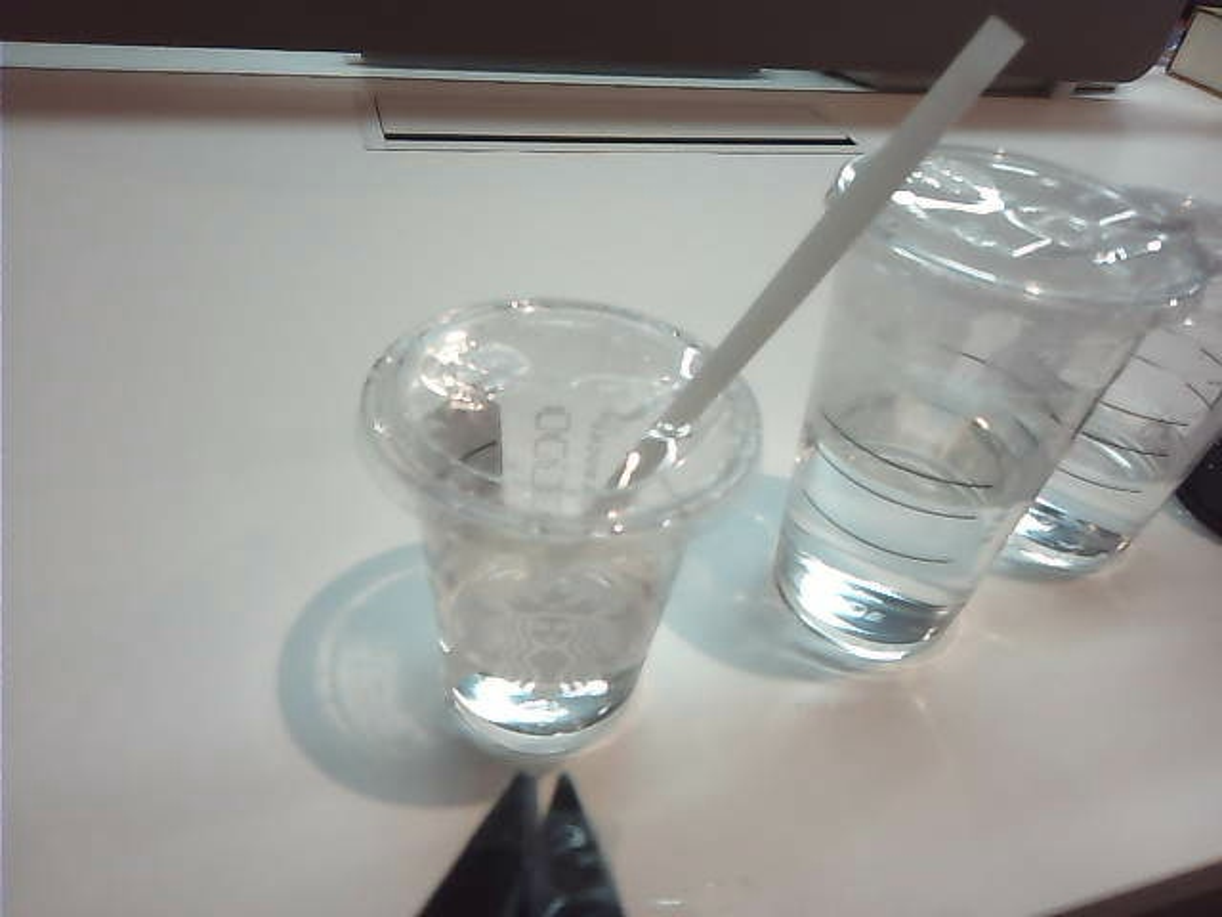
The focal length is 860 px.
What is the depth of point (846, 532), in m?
0.265
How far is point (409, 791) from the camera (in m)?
0.240
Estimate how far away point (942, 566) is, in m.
0.262
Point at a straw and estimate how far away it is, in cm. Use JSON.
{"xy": [995, 42], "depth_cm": 15.3}
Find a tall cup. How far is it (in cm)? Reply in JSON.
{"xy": [995, 297], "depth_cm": 19.9}
